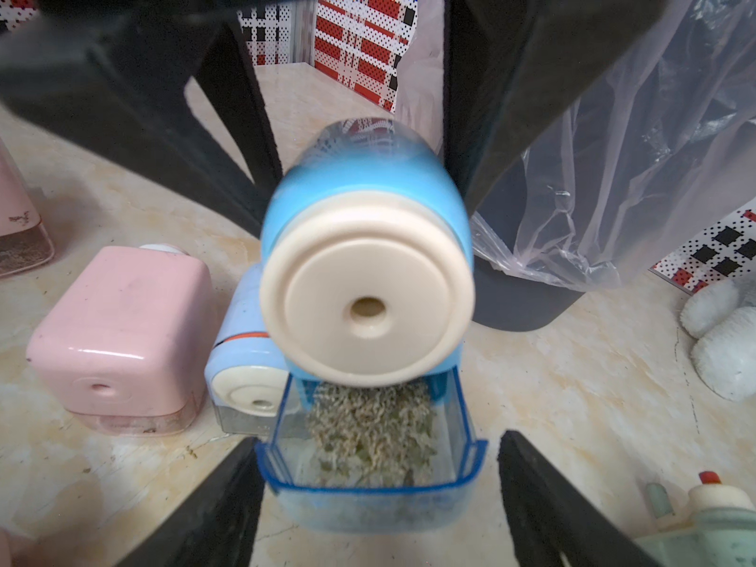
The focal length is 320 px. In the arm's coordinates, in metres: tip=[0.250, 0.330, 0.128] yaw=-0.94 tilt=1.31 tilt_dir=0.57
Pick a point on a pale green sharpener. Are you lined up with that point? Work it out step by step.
Pale green sharpener: pixel (720, 534)
Going straight down, the gripper lands at: (330, 547)
Offset right in the image ≈ 0.182 m
Offset up in the image ≈ 0.002 m
Image right, in the arm's axes = (cos(yaw), sin(yaw)) = (cos(-0.94), sin(-0.94)) = (0.590, -0.808)
Image up, in the arm's axes = (-sin(yaw), cos(yaw)) = (0.808, 0.590)
Move = offset right × image right + offset up × image up = 0.182 × (0.590, -0.808) + 0.002 × (0.808, 0.590) = (0.109, -0.146) m
Goal = tip + move = (0.250, 0.330) + (0.109, -0.146) = (0.359, 0.184) m
Distance to move = √(0.109² + (-0.146)²) = 0.182 m
Lined up (within 0.02 m)? 0.182 ≥ 0.02, so no
